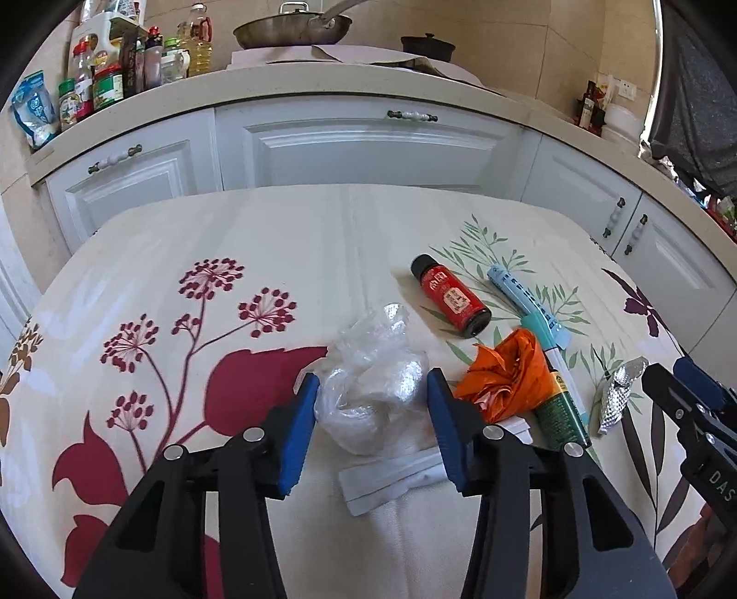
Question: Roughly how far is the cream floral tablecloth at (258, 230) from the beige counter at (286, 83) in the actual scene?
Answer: 324 mm

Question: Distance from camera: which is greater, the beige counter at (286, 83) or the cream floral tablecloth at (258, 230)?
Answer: The beige counter

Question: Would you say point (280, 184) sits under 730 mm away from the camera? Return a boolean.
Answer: True

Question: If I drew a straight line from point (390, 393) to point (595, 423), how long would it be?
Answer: 150 mm

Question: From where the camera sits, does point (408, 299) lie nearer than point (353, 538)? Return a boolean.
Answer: False

